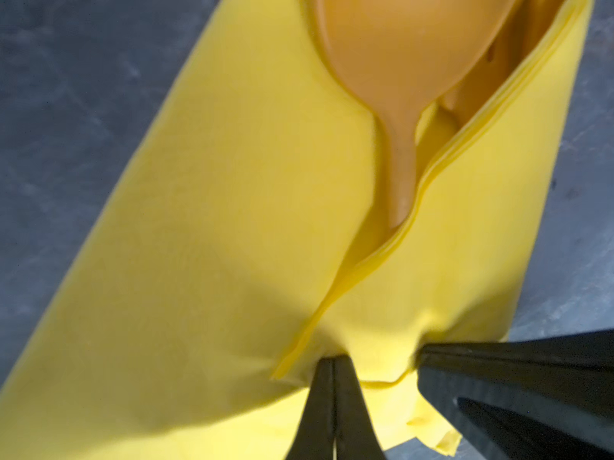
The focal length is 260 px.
### the depth at the napkin at x=235, y=239? Report lengths in inches.
2.7 inches.

### From where this photo was taken, how far away is the point at x=158, y=446? Report lengths in inches.
3.4 inches.

### If you stretched a string from the orange-brown spoon at x=406, y=59 straight to the napkin at x=235, y=239, how long would it be? Report lengths in inches.
2.2 inches.

### For this image, determine the depth of the orange-brown spoon at x=406, y=59. Report lengths in inches.
2.2 inches.

### what is distance between the point at x=278, y=396 and the point at x=158, y=446
Report lengths in inches.
1.5 inches.

